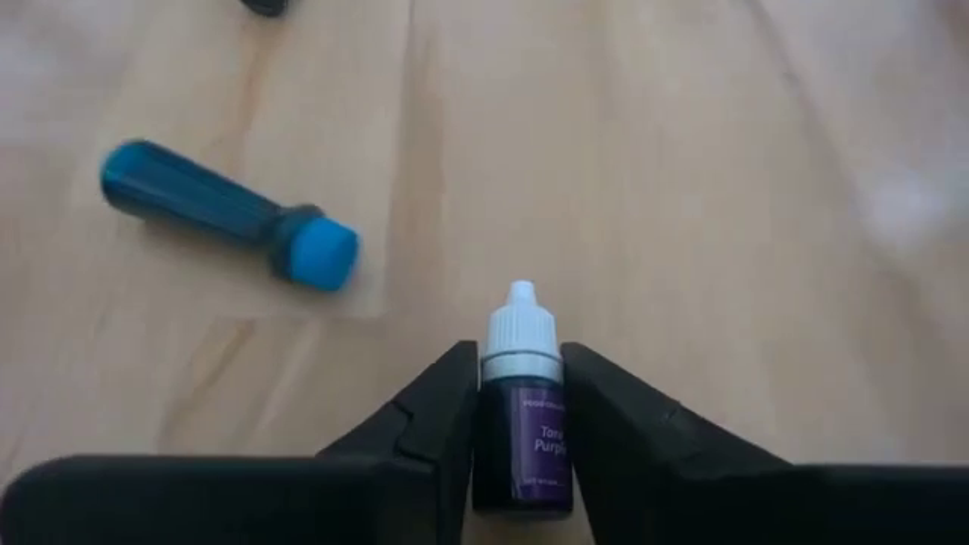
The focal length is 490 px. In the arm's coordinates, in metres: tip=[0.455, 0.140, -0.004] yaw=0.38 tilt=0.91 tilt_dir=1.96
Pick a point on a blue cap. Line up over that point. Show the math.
Blue cap: at (324, 247)
Where the gripper would land: (528, 358)
Error right in the picture ≈ -0.048 m
Error up in the picture ≈ 0.025 m
Picture right, in the arm's axes = (cos(yaw), sin(yaw)) = (cos(0.38), sin(0.38)) = (0.929, 0.371)
Picture up, in the arm's axes = (-sin(yaw), cos(yaw)) = (-0.371, 0.929)
Move = error right * picture right + error up * picture up = -0.048 * (0.929, 0.371) + 0.025 * (-0.371, 0.929) = (-0.054, 0.005) m
Target = tip + move = (0.455, 0.140) + (-0.054, 0.005) = (0.401, 0.145) m
Length of the move = sqrt((-0.054)^2 + 0.005^2) = 0.054 m
Already lined up (within 0.02 m)? 0.054 >= 0.02, so no
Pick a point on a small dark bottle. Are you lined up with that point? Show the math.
Small dark bottle: at (523, 467)
Where the gripper would land: (528, 358)
Error right in the picture ≈ -0.003 m
Error up in the picture ≈ -0.026 m
Picture right, in the arm's axes = (cos(yaw), sin(yaw)) = (cos(0.38), sin(0.38)) = (0.929, 0.371)
Picture up, in the arm's axes = (-sin(yaw), cos(yaw)) = (-0.371, 0.929)
Move = error right * picture right + error up * picture up = -0.003 * (0.929, 0.371) + (-0.026) * (-0.371, 0.929) = (0.007, -0.025) m
Target = tip + move = (0.455, 0.140) + (0.007, -0.025) = (0.462, 0.115) m
Length of the move = sqrt(0.007^2 + (-0.025)^2) = 0.026 m
Lined up (within 0.02 m)? 0.026 >= 0.02, so no
